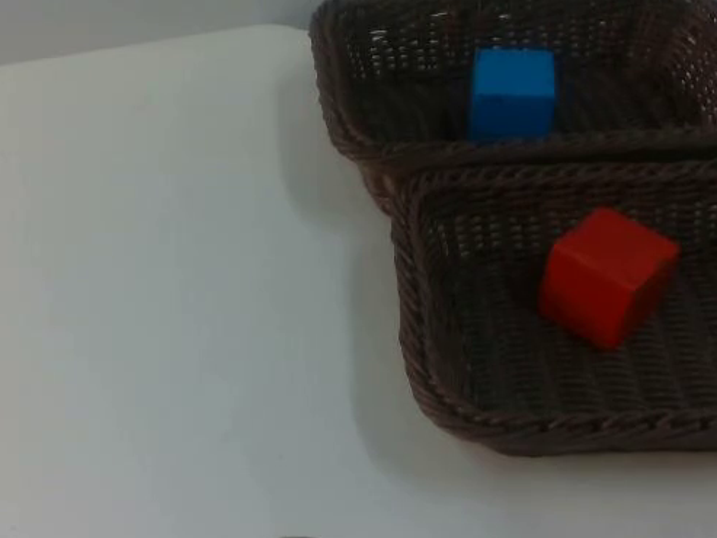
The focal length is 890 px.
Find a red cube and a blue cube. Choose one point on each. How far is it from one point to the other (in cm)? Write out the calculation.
Red cube: pixel (607, 275), depth ≈ 46.1 cm
Blue cube: pixel (511, 92), depth ≈ 56.0 cm
Offset in the image plane ≈ 12.6 cm
Depth offset = 56.0 - 46.1 = 9.9 cm
Total distance = sqrt(offset in the image plane^2 + depth offset^2) = sqrt(12.6^2 + 9.9^2) = 16.0 cm
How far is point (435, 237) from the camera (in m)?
0.523
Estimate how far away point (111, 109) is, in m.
0.674
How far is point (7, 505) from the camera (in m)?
0.454
